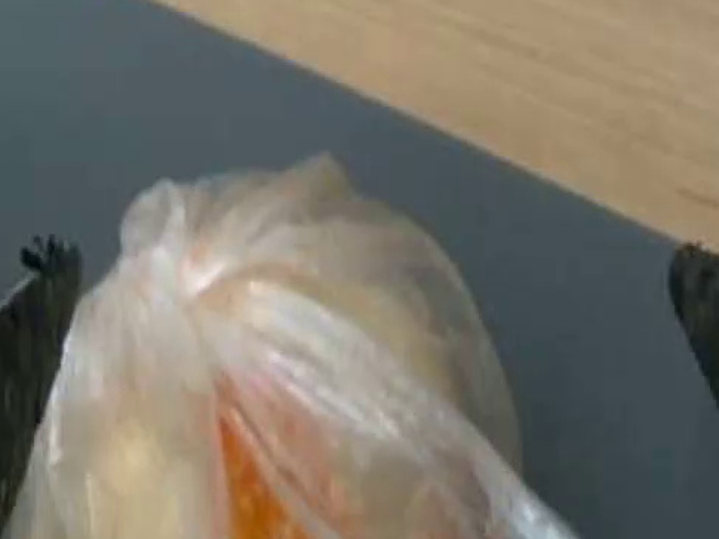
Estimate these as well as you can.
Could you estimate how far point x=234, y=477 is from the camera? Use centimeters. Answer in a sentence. The estimated depth of point x=234, y=477 from the camera is 11.4 centimeters.
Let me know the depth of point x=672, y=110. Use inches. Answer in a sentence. In camera coordinates, point x=672, y=110 has a depth of 9.3 inches.
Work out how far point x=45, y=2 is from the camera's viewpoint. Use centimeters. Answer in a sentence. From the viewpoint of this photo, point x=45, y=2 is 25.1 centimeters away.
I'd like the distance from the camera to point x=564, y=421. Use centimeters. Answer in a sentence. The camera is separated from point x=564, y=421 by 17.8 centimeters.
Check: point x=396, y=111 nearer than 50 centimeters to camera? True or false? True
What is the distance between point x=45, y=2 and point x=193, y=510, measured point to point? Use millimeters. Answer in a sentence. The real-world distance between point x=45, y=2 and point x=193, y=510 is approximately 189 millimeters.
